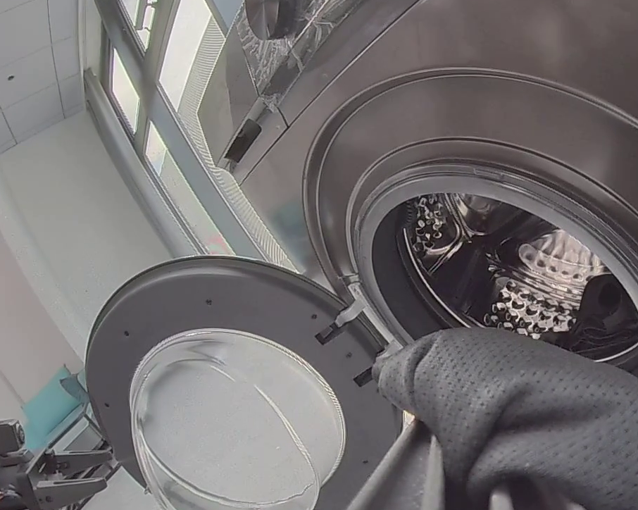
Given 4 inches, is the spot at pixel (445, 425) nearer the camera than that? Answer yes or no.
Answer: yes
Please estimate how far the spot at pixel (299, 117) lies from the spot at pixel (619, 347). Give it in inches.
Answer: 16.3
Which lies at the greater depth: the spot at pixel (627, 45) or the spot at pixel (146, 16)?
Answer: spot at pixel (146, 16)
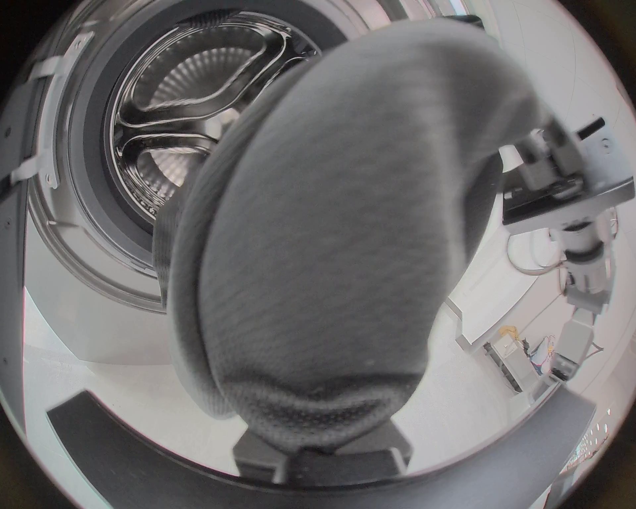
Given 41 inches, is the spot at pixel (470, 279) nearer the camera than that? Answer yes or no.
Answer: no
Please estimate how far the spot at pixel (180, 129) lies from the spot at pixel (470, 279). Give it in inches.
Answer: 110.1
Which lies at the greater depth: the spot at pixel (473, 301) or the spot at pixel (242, 107)?
Answer: spot at pixel (473, 301)
